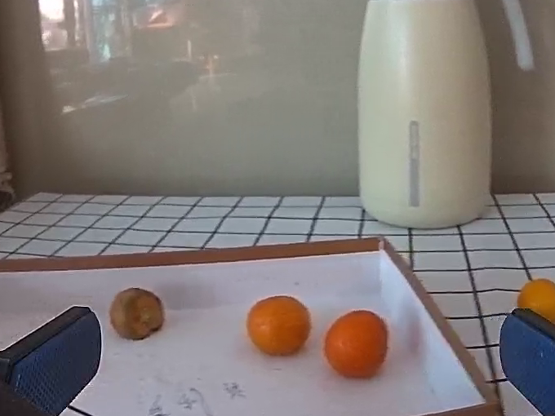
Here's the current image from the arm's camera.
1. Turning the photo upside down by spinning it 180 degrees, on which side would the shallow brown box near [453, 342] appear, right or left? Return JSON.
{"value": "left"}
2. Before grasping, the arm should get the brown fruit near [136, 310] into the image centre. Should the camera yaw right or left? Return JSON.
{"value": "left"}
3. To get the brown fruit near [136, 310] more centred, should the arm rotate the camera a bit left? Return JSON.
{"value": "yes"}
